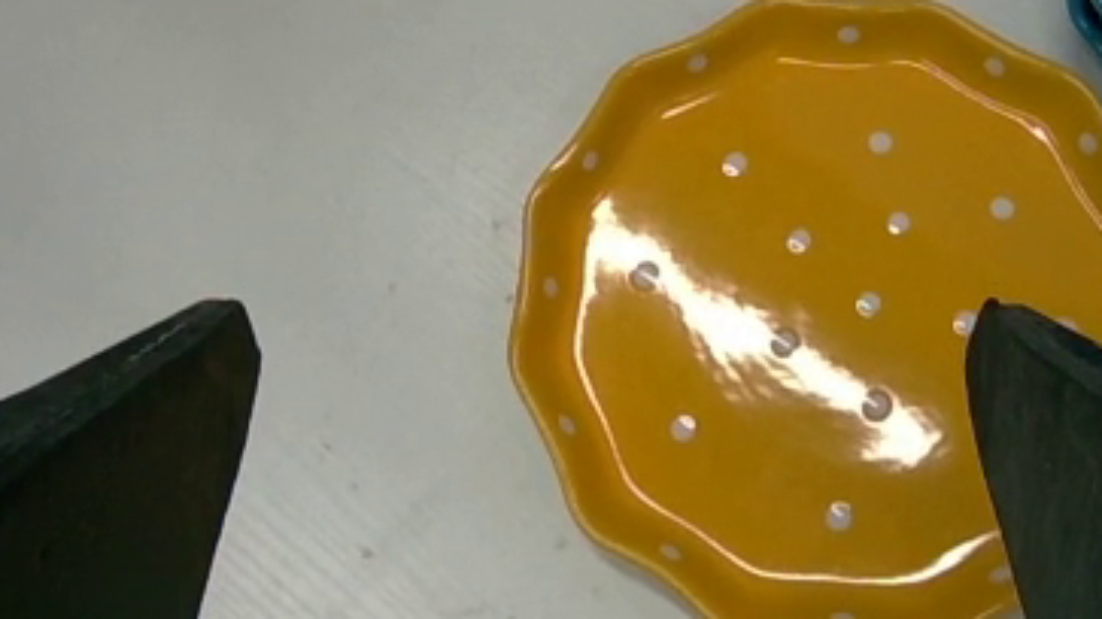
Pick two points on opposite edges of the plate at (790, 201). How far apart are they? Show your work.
Actual size ≈ 19.0 cm
Edge pixels: (637, 564), (1034, 58)
Apparent size = sqrt((1034 - 637)^2 + (564 - 58)^2) = 643 px
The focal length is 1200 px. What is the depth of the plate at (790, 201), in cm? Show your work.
Depth = focal length * actual size / apparent size = 1200 * 19.0 / 643 = 35.5 cm
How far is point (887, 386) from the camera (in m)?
0.347
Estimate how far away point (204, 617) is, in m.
0.362
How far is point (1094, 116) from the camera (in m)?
0.351
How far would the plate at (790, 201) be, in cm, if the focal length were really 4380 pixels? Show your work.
Depth = focal length * actual size / apparent size = 4380 * 19.0 / 643 = 129.4 cm
